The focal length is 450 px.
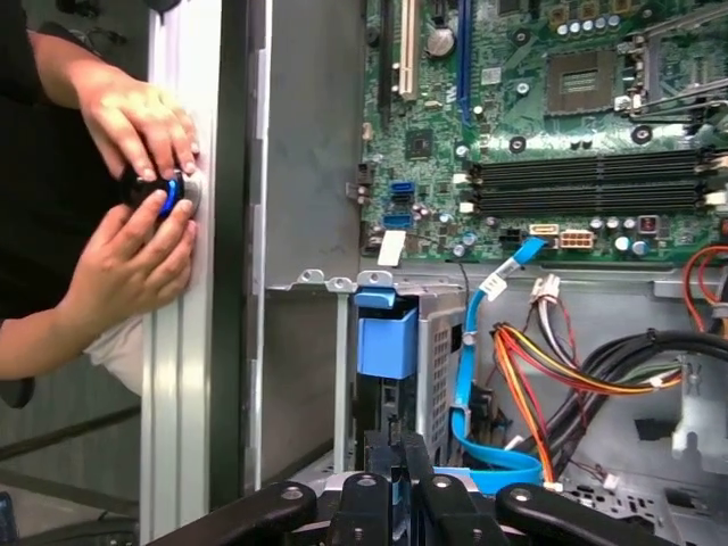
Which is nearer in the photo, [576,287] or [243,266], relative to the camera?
[243,266]

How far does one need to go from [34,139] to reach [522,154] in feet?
1.969

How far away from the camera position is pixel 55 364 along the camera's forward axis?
54.8cm

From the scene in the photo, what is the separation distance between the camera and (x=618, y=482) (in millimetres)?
295

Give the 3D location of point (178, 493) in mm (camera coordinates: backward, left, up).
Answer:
(-474, 198, -228)

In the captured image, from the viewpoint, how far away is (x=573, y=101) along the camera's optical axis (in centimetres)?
29.3

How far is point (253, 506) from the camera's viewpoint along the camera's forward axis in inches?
3.89

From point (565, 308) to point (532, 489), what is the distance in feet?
0.734

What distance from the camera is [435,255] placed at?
33.8 cm

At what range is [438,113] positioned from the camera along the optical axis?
0.334 meters

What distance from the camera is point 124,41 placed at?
5.449 ft

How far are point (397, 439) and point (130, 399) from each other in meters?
1.708

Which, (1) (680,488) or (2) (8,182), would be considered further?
(2) (8,182)

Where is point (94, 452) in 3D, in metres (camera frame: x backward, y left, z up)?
(-1.590, 0.962, -0.619)

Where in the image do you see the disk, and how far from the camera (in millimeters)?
[387, 342], 201 millimeters

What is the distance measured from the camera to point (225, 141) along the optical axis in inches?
8.67

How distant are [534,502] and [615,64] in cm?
28.8

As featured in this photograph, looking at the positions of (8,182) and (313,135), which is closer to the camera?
(313,135)
